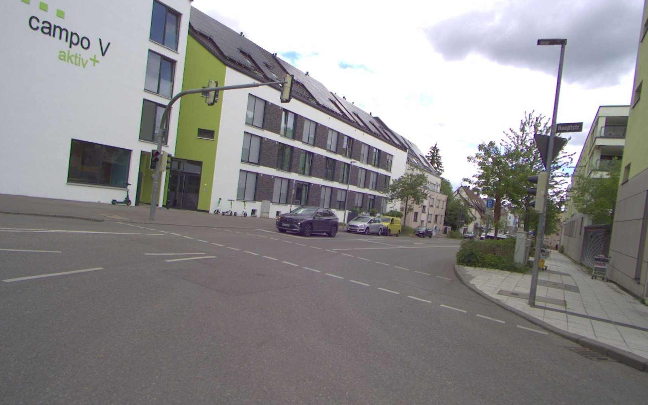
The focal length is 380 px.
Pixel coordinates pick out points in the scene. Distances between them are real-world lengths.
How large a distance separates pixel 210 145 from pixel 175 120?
11.2 ft

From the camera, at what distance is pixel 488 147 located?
57.2 ft

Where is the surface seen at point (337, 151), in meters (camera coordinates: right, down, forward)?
(1.53, -5.40, 41.44)

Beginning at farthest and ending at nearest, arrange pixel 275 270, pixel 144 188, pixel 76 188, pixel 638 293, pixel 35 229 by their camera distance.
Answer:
pixel 144 188, pixel 76 188, pixel 638 293, pixel 35 229, pixel 275 270

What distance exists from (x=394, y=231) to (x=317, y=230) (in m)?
18.9

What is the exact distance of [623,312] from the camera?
9.18 metres

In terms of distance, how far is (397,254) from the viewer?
54.3 ft

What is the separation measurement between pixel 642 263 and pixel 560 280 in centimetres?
236

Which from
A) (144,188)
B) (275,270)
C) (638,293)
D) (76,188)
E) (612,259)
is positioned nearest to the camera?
(275,270)

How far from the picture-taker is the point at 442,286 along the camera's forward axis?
989 centimetres

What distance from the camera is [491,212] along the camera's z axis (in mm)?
18619

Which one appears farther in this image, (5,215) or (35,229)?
(5,215)

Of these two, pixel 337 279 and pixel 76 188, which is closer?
pixel 337 279

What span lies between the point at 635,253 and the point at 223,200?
2432cm

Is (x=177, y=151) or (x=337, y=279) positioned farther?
(x=177, y=151)

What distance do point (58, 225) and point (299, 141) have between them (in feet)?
85.5

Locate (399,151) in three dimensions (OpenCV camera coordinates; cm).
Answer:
(1099, -709, 5530)

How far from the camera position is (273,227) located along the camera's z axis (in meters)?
23.3

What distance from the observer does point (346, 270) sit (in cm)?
1015

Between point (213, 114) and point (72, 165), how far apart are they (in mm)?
9491

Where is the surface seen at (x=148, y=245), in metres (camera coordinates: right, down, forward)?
(-4.36, 1.02, 9.42)

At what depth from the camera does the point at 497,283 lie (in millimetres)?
11133

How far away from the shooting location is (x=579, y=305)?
30.3ft
